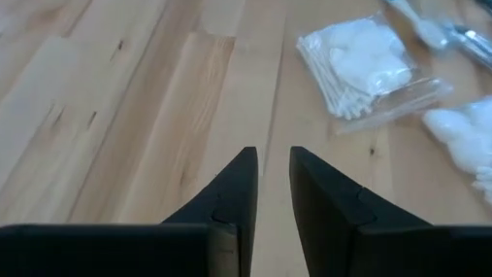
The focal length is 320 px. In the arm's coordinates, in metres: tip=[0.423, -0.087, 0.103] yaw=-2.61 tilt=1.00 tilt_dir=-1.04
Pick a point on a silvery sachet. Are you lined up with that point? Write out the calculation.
Silvery sachet: at (490, 53)
Where the gripper would land if lowered vertically: (266, 241)
Error right in the image ≈ 0.201 m
Error up in the image ≈ 0.151 m
Image right, in the arm's axes = (cos(yaw), sin(yaw)) = (cos(-2.61), sin(-2.61)) = (-0.862, -0.507)
Image up, in the arm's axes = (-sin(yaw), cos(yaw)) = (0.507, -0.862)
Move = error right × image right + error up × image up = 0.201 × (-0.862, -0.507) + 0.151 × (0.507, -0.862) = (-0.097, -0.232) m
Target = tip + move = (0.423, -0.087) + (-0.097, -0.232) = (0.326, -0.319) m
Distance to move = √((-0.097)² + (-0.232)²) = 0.251 m
Lined up (within 0.02 m)? 0.251 ≥ 0.02, so no
